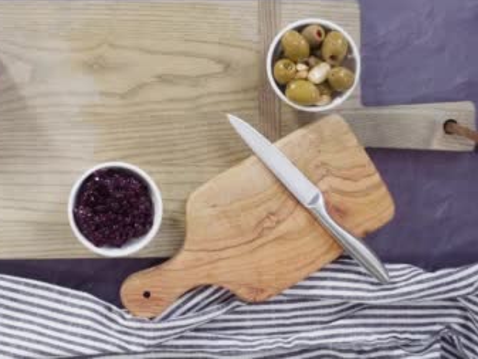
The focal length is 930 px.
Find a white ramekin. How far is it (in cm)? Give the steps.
Position in the image: (135, 241)
Opposite edges: (97, 253), (141, 170)
Size in pixels = √((141 - 97)² + (253 - 170)²) = 94 px
Physical size ≈ 8.7 cm
Distance = focal length × physical size / size in pixels = 930 × 8.7 / 94 = 86.1 cm
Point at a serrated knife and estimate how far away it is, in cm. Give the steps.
Position in the image: (308, 196)
Opposite edges: (231, 115), (387, 281)
Size in pixels = √((387 - 231)² + (281 - 115)²) = 228 px
Physical size ≈ 22.0 cm
Distance = focal length × physical size / size in pixels = 930 × 22.0 / 228 = 89.7 cm
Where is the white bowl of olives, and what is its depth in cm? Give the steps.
Position in the image: (314, 64)
Opposite edges: (268, 51), (358, 78)
Size in pixels = √((358 - 268)² + (78 - 51)²) = 94 px
Physical size ≈ 8.9 cm
Distance = focal length × physical size / size in pixels = 930 × 8.9 / 94 = 88.1 cm
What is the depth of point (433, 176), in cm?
101.3
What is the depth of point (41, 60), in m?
0.922
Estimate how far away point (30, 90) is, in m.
0.921
